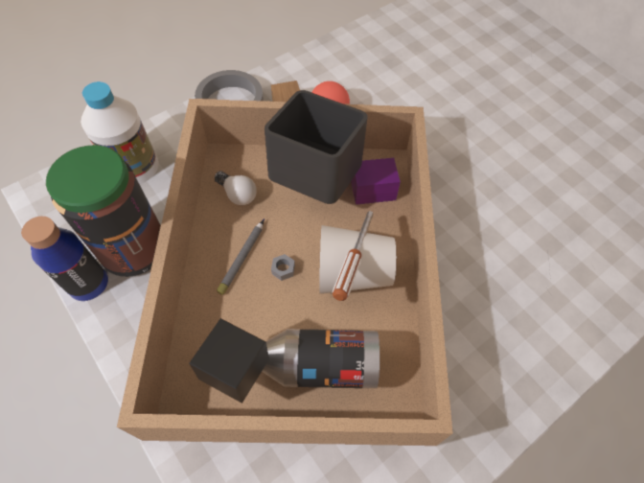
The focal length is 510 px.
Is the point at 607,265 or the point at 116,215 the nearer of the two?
the point at 116,215

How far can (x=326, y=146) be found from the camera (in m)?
0.66

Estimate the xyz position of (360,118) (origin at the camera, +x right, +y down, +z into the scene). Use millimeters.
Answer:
(46, -144, 597)

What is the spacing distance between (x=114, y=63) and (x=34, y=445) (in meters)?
1.30

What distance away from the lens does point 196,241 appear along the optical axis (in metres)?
0.64

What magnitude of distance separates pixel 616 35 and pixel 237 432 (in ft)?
2.57

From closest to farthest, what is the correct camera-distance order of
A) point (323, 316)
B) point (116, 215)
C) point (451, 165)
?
point (116, 215) → point (323, 316) → point (451, 165)

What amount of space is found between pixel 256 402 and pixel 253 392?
0.01 metres

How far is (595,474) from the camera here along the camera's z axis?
1201 millimetres

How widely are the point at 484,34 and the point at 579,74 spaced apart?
164mm

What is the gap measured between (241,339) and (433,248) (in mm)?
225

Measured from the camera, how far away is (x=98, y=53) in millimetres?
1914

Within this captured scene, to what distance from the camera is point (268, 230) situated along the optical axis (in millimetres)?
648

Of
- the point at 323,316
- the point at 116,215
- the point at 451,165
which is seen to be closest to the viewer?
the point at 116,215

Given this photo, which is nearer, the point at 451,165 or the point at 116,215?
the point at 116,215

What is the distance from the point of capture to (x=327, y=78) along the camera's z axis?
0.79 metres

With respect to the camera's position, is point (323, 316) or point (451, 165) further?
point (451, 165)

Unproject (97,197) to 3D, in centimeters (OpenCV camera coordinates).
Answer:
(-21.1, -4.1, 49.1)

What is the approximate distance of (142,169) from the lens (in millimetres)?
668

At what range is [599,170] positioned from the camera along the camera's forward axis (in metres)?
0.70

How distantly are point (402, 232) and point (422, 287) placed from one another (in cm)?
10.2

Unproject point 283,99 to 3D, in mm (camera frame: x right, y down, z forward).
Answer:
(-53, -197, 712)

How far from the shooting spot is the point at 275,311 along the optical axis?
23.35 inches
